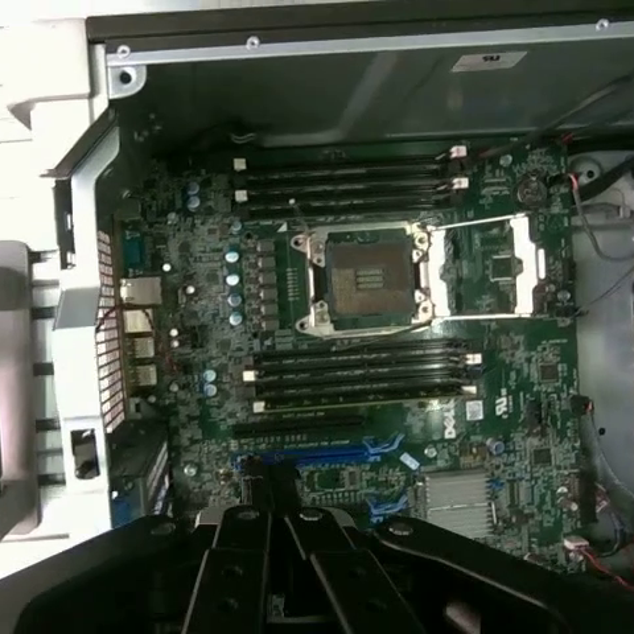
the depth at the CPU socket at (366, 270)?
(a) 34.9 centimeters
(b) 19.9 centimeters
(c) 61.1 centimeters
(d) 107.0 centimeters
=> (a) 34.9 centimeters
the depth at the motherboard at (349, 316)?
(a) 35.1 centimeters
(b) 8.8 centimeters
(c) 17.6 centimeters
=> (a) 35.1 centimeters
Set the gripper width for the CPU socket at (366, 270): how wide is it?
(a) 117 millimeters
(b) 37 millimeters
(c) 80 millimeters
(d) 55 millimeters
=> (c) 80 millimeters
